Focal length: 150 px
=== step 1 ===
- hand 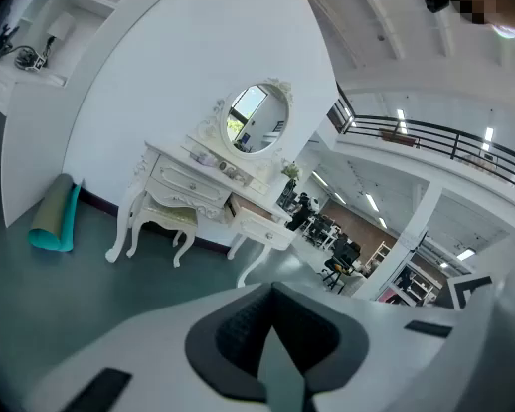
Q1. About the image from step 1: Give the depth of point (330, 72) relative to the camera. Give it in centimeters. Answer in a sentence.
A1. The photo places point (330, 72) at a depth of 101.0 centimeters.

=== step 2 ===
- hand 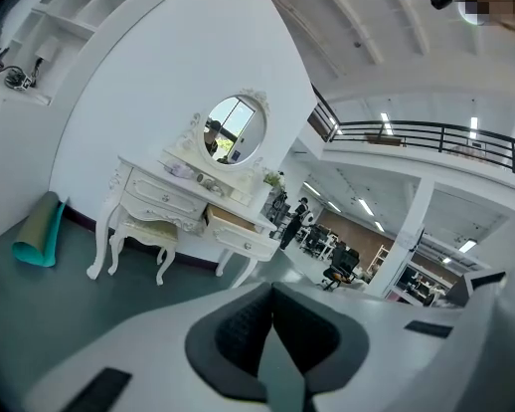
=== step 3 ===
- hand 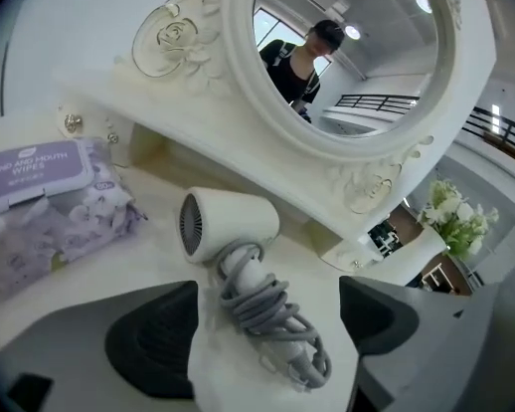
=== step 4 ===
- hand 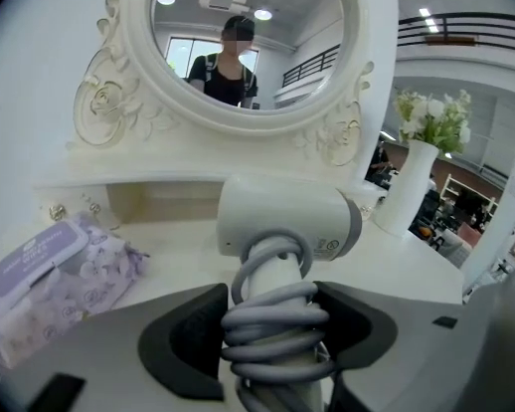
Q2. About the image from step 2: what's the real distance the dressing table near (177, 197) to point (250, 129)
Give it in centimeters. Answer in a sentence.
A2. From the dressing table near (177, 197) to point (250, 129) it is 77.3 centimeters.

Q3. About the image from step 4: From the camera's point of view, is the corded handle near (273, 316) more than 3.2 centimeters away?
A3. Yes.

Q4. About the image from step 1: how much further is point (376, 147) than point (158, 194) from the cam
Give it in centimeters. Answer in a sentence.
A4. Taking point (158, 194) as the reference, point (376, 147) is farther away by 160.1 centimeters.

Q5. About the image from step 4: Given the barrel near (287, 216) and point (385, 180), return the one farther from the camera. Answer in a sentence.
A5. Of the barrel near (287, 216) and point (385, 180), the one farther from the camera is point (385, 180).

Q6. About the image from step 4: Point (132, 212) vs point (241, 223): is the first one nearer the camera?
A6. No.

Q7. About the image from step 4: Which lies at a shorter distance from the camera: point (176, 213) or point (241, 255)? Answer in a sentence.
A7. Between point (176, 213) and point (241, 255), the one that comes first in depth is point (241, 255).

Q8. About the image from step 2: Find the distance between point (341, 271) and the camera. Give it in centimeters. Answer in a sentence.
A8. In camera coordinates, point (341, 271) has a depth of 282.3 centimeters.

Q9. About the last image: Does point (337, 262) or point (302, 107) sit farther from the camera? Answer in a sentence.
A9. Measured from the camera, the farther of point (337, 262) and point (302, 107) is point (302, 107).

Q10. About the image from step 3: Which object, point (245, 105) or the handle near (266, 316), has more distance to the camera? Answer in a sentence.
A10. Between the handle near (266, 316) and point (245, 105), the one that lies farther from the camera is point (245, 105).

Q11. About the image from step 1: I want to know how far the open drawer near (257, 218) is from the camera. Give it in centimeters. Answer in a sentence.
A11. The scene depth at the open drawer near (257, 218) is 68.4 centimeters.

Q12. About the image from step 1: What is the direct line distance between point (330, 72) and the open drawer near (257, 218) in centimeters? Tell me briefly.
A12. Straight-line distance, point (330, 72) to the open drawer near (257, 218): 149.0 centimeters.

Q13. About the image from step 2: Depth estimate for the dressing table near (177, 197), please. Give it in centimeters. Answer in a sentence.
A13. The dressing table near (177, 197) has a depth from the camera of 68.2 centimeters.

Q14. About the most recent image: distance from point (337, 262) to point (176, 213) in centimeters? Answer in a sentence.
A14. Taking depth into account, point (337, 262) and point (176, 213) are 27.0 centimeters apart.

